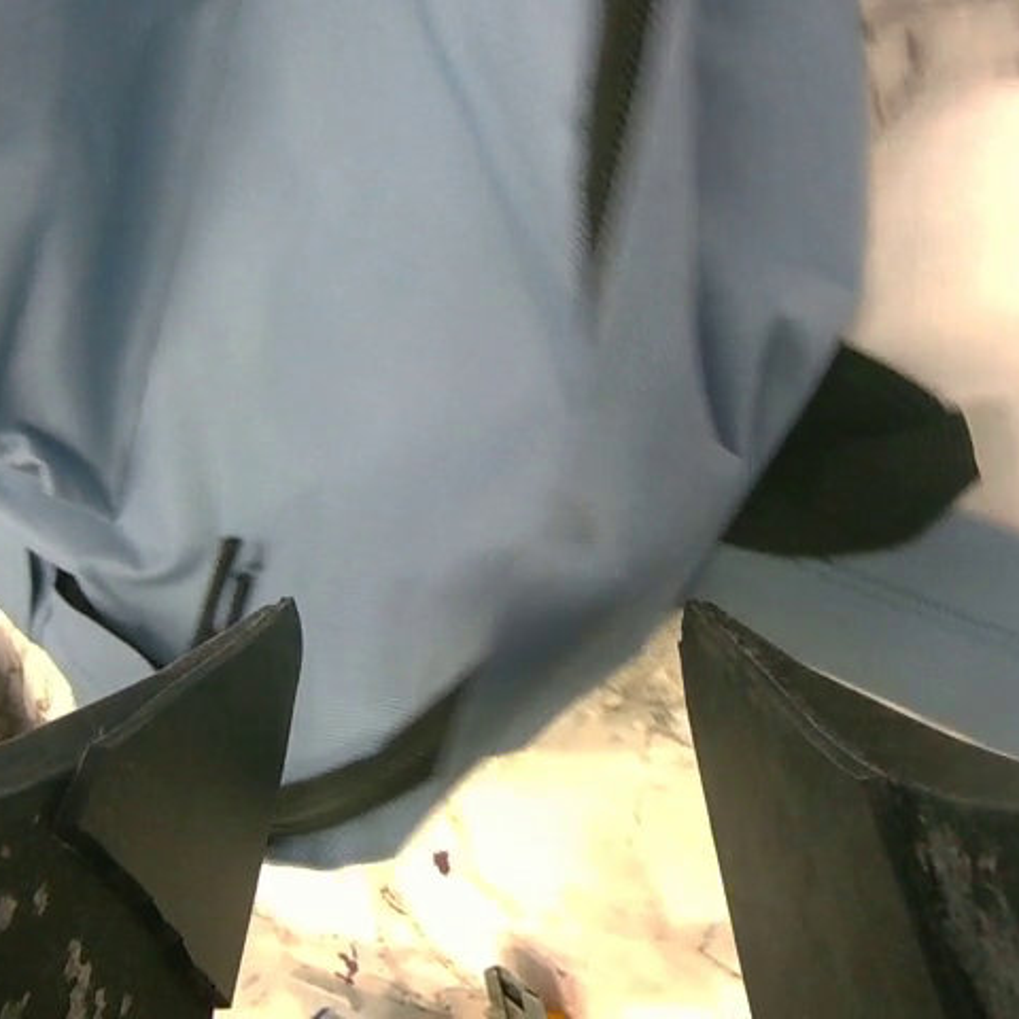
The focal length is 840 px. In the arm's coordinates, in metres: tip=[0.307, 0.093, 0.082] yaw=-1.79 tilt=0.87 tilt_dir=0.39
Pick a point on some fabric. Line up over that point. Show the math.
Fabric: at (200, 270)
Spot straight below the gripper: (548, 597)
Error right in the picture ≈ -0.136 m
Error up in the picture ≈ 0.073 m
Picture right, in the arm's axes = (cos(yaw), sin(yaw)) = (cos(-1.79), sin(-1.79)) = (-0.217, -0.976)
Picture up, in the arm's axes = (-sin(yaw), cos(yaw)) = (0.976, -0.217)
Move = error right × picture right + error up × picture up = -0.136 × (-0.217, -0.976) + 0.073 × (0.976, -0.217) = (0.101, 0.117) m
New position = tip + move = (0.307, 0.093) + (0.101, 0.117) = (0.408, 0.210) m
Distance to move = √(0.101² + 0.117²) = 0.155 m
Lined up before the move (within 0.02 m)? 0.155 ≥ 0.02, so no
